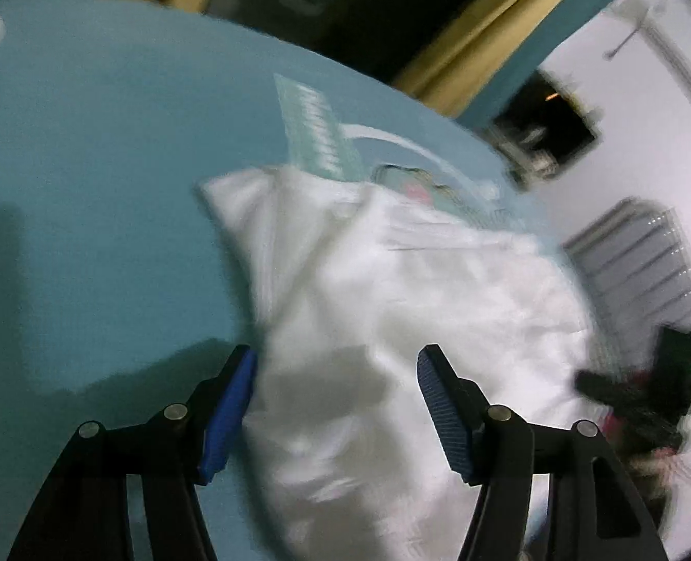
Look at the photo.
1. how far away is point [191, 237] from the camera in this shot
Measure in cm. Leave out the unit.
13.0
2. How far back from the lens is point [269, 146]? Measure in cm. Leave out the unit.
18.8
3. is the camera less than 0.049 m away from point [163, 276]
nope
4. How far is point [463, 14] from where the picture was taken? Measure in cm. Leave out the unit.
59.5
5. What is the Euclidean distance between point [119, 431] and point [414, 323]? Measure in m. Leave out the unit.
0.156
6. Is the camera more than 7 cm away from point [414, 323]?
yep
